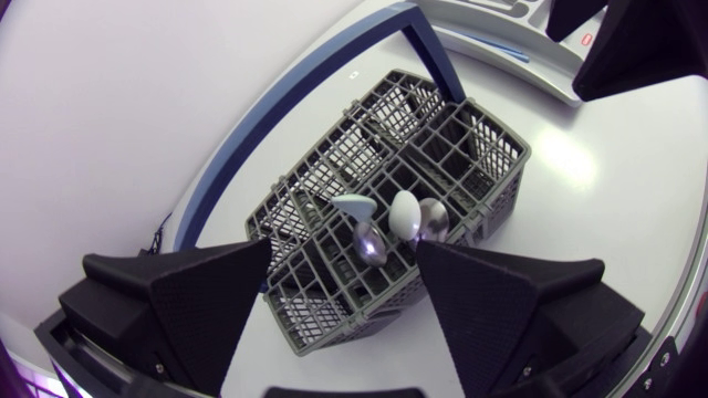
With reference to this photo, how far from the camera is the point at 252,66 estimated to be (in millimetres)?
595

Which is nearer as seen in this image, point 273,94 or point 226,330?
point 226,330

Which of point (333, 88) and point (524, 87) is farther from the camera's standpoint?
point (333, 88)

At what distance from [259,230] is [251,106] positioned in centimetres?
52.5

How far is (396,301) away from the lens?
0.173 meters

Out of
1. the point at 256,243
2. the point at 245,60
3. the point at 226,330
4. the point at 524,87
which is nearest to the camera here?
the point at 226,330

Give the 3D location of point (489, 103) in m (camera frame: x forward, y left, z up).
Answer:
(0.273, -0.188, 0.099)

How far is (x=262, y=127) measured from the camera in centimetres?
10.7

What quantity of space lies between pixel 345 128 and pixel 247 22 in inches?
20.21

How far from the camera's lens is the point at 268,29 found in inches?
21.54

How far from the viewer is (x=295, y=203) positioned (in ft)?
0.690

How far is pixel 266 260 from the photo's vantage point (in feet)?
0.321

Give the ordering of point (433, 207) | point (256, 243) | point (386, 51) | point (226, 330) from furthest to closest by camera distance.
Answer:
point (386, 51)
point (433, 207)
point (256, 243)
point (226, 330)

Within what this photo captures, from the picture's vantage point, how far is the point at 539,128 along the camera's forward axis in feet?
0.733

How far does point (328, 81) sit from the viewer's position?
48.3 centimetres

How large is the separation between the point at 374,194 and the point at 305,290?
0.283 feet

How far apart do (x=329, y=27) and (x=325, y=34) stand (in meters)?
0.048

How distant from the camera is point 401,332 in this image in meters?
0.225

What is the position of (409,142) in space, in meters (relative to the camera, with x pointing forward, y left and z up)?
(0.169, -0.046, 0.027)

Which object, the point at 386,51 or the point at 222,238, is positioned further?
the point at 222,238

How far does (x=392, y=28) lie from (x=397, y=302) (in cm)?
18.7

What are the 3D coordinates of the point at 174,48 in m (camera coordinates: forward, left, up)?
(0.450, 0.418, 0.327)

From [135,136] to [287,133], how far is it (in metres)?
0.474
